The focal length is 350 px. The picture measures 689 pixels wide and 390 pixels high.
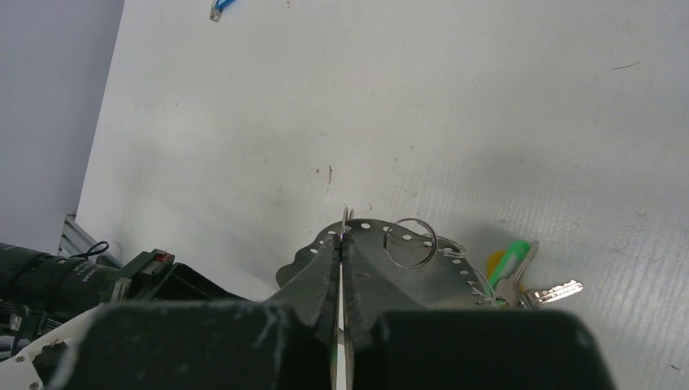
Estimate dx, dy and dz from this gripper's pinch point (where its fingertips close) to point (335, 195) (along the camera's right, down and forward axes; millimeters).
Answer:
(-7, -20, 177)

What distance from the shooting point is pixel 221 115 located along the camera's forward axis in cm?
44.7

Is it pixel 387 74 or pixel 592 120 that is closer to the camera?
pixel 592 120

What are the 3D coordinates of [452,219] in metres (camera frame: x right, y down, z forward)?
(0.079, 0.016, 0.259)

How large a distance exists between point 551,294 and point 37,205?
0.89m

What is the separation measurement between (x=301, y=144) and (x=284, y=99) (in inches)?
2.34

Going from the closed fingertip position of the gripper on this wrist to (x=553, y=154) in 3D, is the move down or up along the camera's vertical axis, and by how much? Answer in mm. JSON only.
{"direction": "up", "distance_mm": 46}

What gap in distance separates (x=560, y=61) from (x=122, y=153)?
0.65 m

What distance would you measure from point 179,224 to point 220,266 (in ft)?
0.36

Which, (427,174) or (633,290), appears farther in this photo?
(427,174)

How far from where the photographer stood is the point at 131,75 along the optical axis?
62.2cm

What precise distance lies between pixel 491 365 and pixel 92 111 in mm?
904

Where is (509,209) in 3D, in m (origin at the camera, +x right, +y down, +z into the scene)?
(0.112, 0.008, 0.237)

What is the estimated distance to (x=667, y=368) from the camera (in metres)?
0.18

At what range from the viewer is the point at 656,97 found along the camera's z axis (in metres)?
0.20

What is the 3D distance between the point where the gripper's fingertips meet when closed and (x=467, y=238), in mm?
136

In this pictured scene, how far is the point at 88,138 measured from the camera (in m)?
0.73

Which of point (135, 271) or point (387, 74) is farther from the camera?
point (387, 74)

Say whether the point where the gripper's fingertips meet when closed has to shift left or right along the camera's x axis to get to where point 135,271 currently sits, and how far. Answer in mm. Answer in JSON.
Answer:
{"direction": "left", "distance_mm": 148}

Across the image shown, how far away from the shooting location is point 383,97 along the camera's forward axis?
1.005 feet

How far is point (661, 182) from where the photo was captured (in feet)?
0.63

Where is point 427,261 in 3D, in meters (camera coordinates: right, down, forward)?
(0.048, 0.036, 0.202)

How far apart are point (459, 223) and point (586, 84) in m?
0.12

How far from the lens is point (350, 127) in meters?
0.32

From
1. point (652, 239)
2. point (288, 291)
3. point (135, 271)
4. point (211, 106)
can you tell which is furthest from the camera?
point (211, 106)

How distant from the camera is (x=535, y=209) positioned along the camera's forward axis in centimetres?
22.8

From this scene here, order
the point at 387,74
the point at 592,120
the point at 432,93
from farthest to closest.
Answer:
the point at 387,74
the point at 432,93
the point at 592,120
